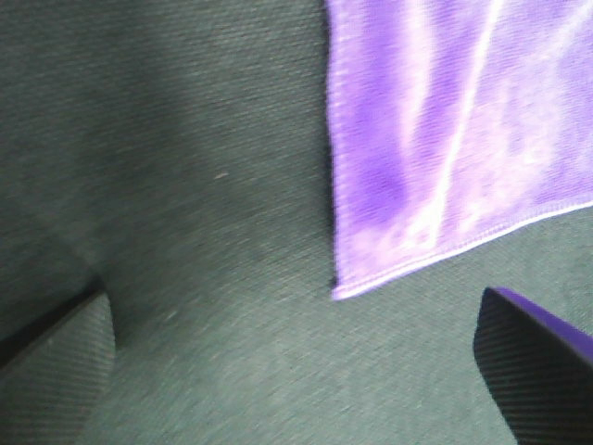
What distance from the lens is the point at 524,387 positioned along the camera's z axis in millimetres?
100

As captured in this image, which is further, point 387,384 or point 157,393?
point 387,384

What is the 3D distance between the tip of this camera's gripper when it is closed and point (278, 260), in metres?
0.023

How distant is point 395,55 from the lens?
135 millimetres

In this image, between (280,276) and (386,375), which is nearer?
(280,276)

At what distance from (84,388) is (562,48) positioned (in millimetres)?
188

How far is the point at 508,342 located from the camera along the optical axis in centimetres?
10.6

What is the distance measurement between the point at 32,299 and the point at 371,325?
0.352 feet

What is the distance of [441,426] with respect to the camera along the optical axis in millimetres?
202

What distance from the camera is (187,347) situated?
13.1cm

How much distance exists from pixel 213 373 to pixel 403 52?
0.111 metres

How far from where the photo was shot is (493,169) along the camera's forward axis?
17.0 cm

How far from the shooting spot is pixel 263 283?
0.451ft

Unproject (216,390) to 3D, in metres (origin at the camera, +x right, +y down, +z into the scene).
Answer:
(-0.024, 0.057, 0.140)

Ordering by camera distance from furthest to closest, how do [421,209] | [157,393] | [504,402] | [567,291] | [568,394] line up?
[567,291]
[421,209]
[157,393]
[504,402]
[568,394]

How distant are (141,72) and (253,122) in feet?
0.099

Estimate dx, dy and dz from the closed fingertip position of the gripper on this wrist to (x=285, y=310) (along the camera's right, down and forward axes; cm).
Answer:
(-0.3, 0.2, 2.3)

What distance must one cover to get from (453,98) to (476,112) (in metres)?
0.013

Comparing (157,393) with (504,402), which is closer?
(504,402)

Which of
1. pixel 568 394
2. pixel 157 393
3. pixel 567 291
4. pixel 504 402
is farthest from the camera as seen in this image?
pixel 567 291

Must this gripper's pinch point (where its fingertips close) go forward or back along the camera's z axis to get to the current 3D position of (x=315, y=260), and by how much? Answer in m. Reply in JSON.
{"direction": "forward", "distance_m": 0.023}

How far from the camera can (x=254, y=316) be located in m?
0.139

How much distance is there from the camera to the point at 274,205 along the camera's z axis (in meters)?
0.131

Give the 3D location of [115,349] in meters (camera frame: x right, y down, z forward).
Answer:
(-0.047, 0.039, 0.121)

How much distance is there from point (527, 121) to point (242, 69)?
0.375 feet

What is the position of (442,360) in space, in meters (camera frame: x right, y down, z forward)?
(0.061, 0.065, 0.189)

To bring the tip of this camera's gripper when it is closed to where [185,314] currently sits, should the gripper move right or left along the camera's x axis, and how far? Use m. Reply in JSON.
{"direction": "left", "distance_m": 0.030}
